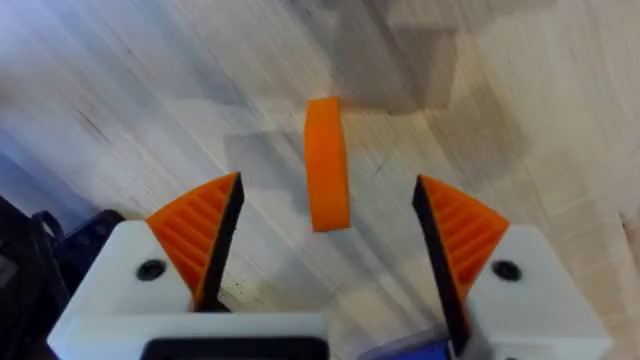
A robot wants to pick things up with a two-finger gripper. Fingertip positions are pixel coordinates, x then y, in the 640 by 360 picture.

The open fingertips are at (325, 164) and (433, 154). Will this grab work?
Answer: No

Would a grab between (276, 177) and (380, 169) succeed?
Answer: Yes

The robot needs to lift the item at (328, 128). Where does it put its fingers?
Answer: [[289, 170], [364, 160]]

